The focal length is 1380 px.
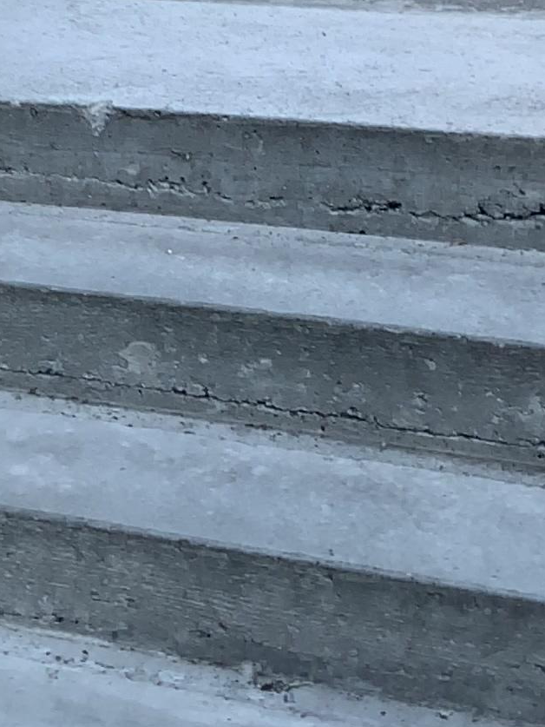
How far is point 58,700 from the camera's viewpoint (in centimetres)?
163

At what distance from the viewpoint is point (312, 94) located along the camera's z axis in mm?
2043

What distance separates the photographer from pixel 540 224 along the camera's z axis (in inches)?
76.1

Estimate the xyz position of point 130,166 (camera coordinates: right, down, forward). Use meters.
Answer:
(-0.21, -0.29, 2.05)

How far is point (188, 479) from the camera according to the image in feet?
5.66

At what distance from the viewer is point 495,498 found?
171cm

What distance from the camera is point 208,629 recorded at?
1.68 meters

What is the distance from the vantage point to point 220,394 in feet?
6.05

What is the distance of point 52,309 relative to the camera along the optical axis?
1.89m

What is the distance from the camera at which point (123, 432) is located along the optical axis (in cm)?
180
